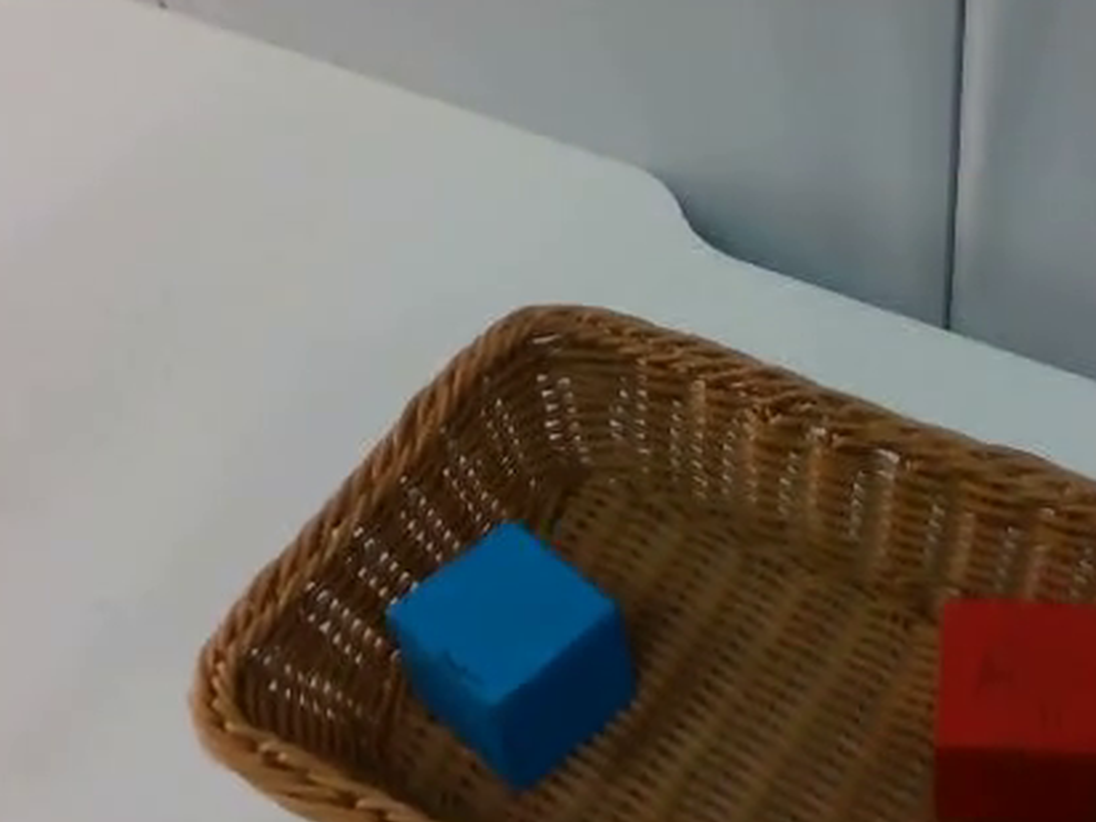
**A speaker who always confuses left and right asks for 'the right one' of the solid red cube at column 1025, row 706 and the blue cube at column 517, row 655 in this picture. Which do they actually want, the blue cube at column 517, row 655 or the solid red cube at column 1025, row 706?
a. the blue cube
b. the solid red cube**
a

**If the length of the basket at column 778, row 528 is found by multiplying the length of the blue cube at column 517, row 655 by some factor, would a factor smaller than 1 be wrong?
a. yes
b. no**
a

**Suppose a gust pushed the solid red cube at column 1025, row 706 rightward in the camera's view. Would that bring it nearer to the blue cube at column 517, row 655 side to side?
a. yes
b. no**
b

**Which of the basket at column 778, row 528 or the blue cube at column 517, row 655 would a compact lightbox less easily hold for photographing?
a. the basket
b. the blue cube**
a

